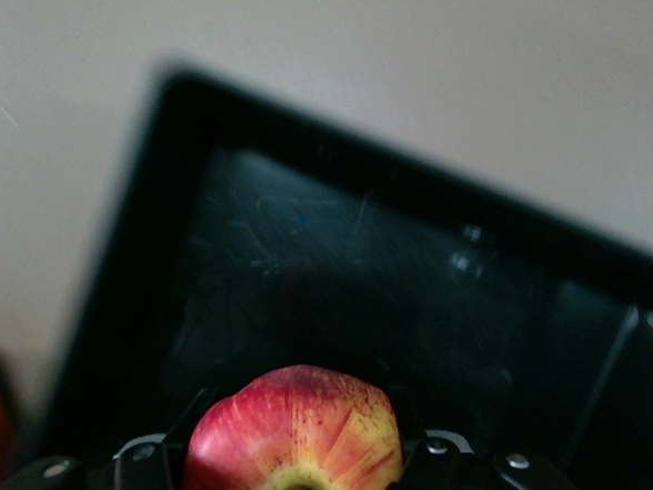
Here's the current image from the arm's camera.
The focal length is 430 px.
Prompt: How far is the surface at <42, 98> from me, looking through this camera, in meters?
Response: 0.260 meters.

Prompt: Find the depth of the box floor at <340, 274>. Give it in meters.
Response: 0.278 meters.

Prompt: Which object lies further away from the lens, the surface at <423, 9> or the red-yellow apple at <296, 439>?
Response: The surface at <423, 9>.

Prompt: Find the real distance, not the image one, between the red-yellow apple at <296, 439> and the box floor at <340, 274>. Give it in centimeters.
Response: 16.5 centimeters.

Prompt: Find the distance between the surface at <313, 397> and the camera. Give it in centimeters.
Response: 12.7 centimeters.

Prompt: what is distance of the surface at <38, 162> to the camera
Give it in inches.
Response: 10.4 inches.

